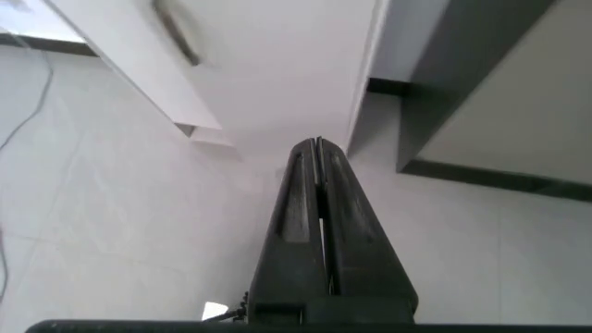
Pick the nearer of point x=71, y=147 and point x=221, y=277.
Point x=221, y=277, it seems.
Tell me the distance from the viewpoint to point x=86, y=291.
34.5 inches.
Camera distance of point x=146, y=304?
The camera is 33.5 inches from point x=146, y=304.
